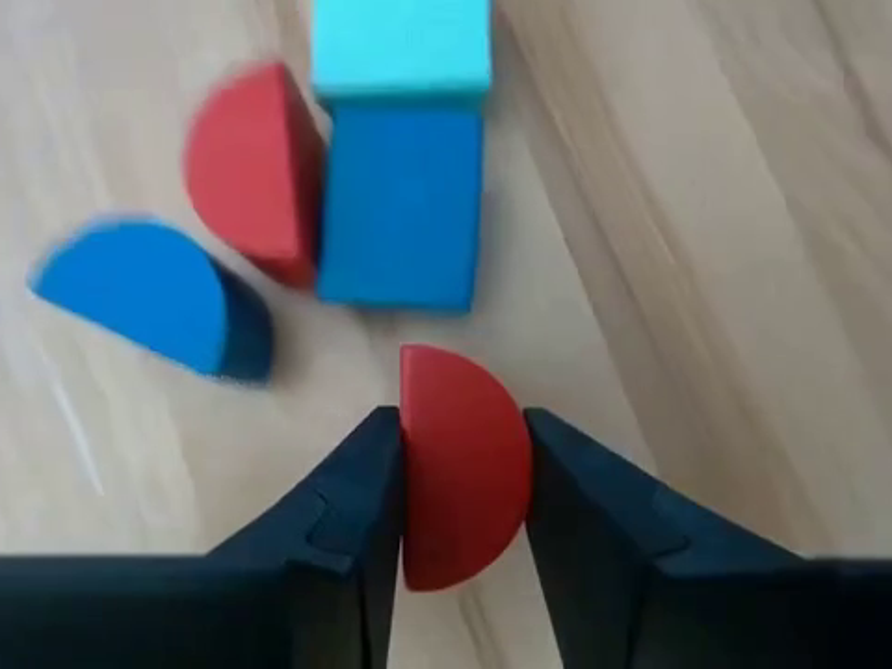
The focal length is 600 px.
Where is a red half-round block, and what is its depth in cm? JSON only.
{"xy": [467, 445], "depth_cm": 9.4}
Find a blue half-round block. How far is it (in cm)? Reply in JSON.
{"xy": [129, 275], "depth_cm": 10.6}
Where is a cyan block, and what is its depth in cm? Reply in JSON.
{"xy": [396, 47], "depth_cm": 12.1}
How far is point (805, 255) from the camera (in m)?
0.13
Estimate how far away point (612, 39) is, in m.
0.14
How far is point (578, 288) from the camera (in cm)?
12.9
